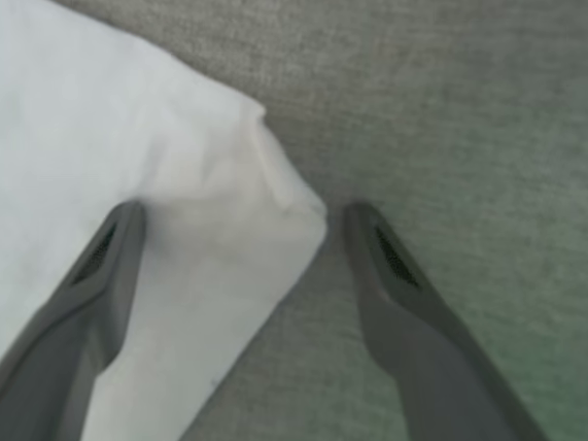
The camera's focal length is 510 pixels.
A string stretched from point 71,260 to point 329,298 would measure 51 millimetres.
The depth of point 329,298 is 95 millimetres.
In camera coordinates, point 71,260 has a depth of 96 millimetres.
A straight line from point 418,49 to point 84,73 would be 59 millimetres long.
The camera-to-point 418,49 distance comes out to 85 millimetres.
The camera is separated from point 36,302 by 98 millimetres.
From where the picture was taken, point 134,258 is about 90 millimetres away.
